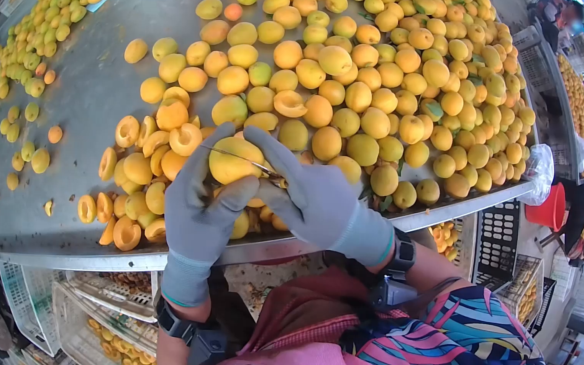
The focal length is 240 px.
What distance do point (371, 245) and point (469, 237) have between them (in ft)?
1.966

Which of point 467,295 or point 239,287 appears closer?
point 467,295

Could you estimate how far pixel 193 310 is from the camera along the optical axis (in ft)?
0.683

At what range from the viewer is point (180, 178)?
0.630 ft

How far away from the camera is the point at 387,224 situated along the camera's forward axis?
0.793 feet

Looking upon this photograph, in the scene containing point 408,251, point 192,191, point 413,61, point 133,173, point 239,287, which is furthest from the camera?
point 239,287

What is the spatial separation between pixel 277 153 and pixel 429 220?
27.9cm

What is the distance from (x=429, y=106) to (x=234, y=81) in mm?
328

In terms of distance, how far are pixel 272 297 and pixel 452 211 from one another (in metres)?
0.370

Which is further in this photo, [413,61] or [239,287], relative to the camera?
[239,287]

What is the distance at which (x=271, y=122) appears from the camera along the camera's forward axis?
31.3cm

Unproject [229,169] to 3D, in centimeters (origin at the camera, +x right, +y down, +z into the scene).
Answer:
(-5.1, -1.1, 18.9)

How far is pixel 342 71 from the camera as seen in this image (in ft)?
1.015

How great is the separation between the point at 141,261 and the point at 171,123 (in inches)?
7.85

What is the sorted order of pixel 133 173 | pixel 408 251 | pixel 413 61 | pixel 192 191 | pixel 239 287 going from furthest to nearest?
pixel 239 287, pixel 413 61, pixel 133 173, pixel 408 251, pixel 192 191

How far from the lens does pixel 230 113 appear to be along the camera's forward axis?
1.010 ft

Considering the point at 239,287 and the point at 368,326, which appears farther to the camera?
the point at 239,287

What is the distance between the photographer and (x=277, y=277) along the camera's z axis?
2.410 ft

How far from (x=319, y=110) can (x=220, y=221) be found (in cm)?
20.9

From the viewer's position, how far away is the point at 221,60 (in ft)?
0.987

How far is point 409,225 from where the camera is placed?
0.326 metres

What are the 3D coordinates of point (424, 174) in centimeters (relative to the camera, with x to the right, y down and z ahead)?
(24.5, -1.6, 38.7)

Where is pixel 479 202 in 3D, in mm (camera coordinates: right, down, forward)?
(359, 35, 348)
